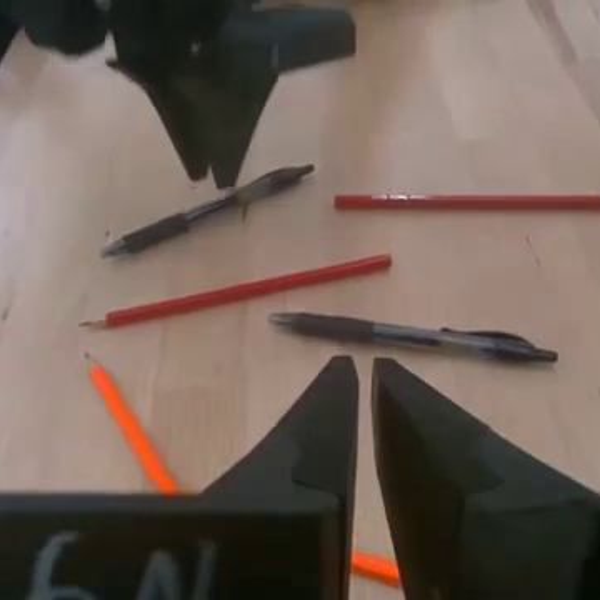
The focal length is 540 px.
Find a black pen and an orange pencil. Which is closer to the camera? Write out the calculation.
Black pen: at (497, 344), depth ≈ 26.6 cm
Orange pencil: at (375, 567), depth ≈ 21.6 cm
Depths: 21.6 < 26.6
Answer: orange pencil
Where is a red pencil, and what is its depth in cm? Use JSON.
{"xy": [239, 292], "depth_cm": 30.2}
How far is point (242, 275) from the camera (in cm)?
31.3
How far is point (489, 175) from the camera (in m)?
0.343
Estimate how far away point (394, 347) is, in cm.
27.7
